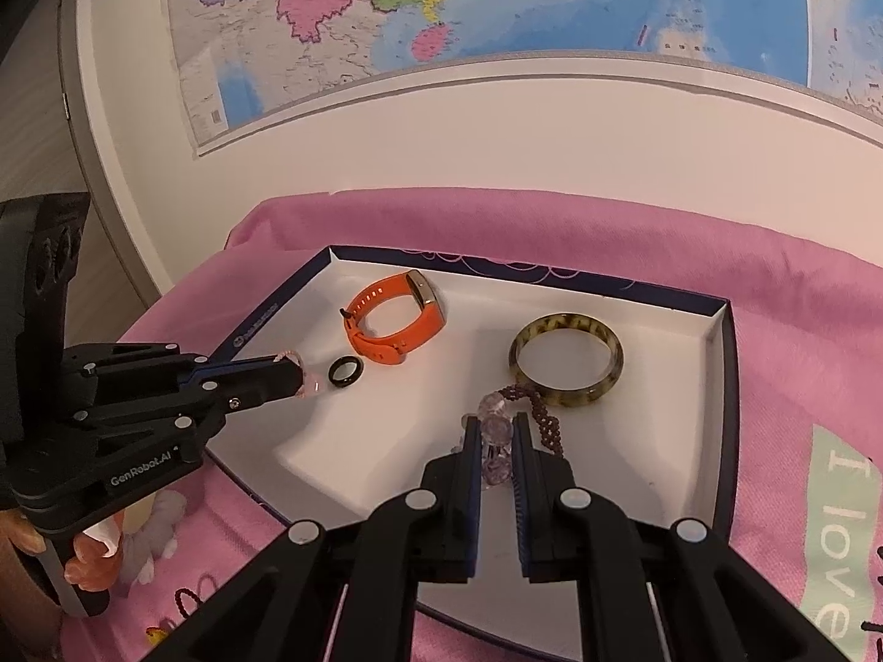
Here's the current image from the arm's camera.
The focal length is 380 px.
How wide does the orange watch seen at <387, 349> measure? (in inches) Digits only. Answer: 2.5
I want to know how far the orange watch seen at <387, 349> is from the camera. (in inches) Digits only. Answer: 8.4
